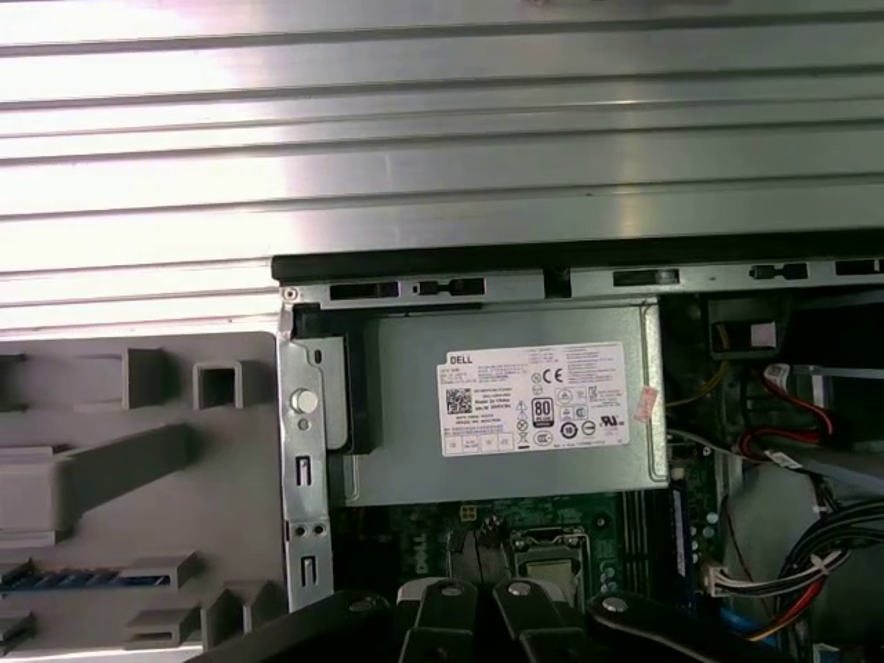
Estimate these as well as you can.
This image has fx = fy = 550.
The labelled power supply seen at (x=503, y=415) is roughly 8 centimetres across.
The true length of the labelled power supply seen at (x=503, y=415), not its pixel size, is 12 centimetres.
The labelled power supply seen at (x=503, y=415) and the ram seen at (x=62, y=579) sit about 33 centimetres from each other.
In the comparison between the labelled power supply seen at (x=503, y=415) and the ram seen at (x=62, y=579), the closer to the camera is the labelled power supply.
